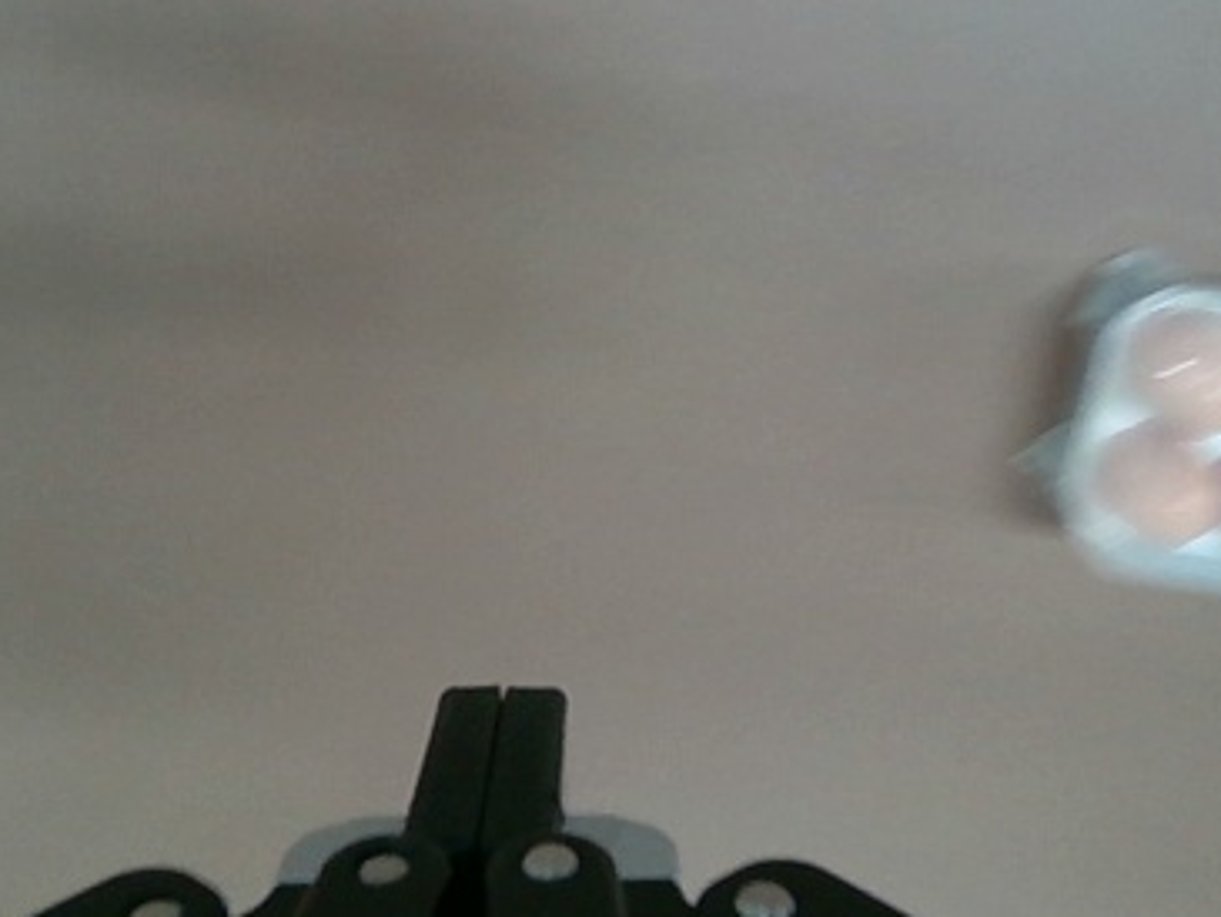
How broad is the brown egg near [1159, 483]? 4 centimeters
